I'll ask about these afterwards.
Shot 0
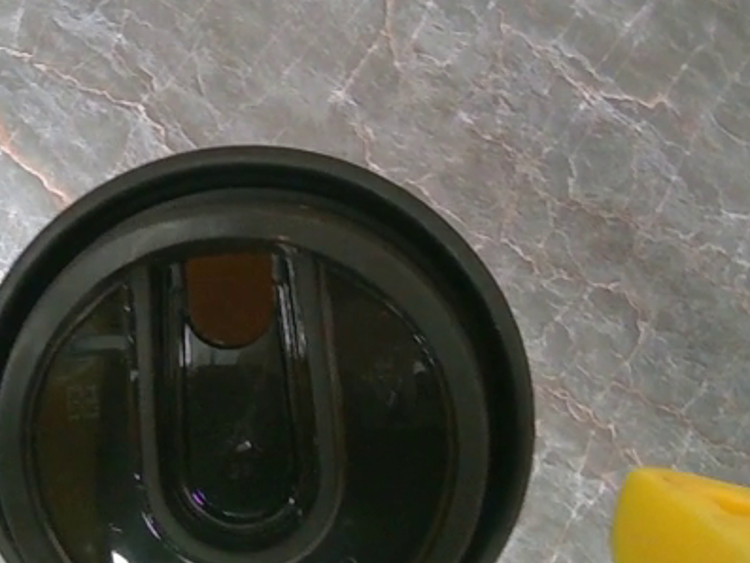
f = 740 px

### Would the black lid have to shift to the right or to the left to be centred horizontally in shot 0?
Right

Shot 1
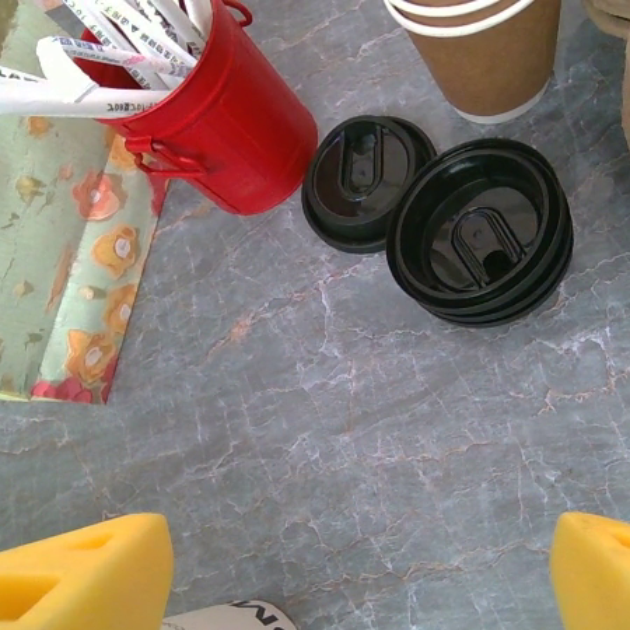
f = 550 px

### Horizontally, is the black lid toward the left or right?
Right

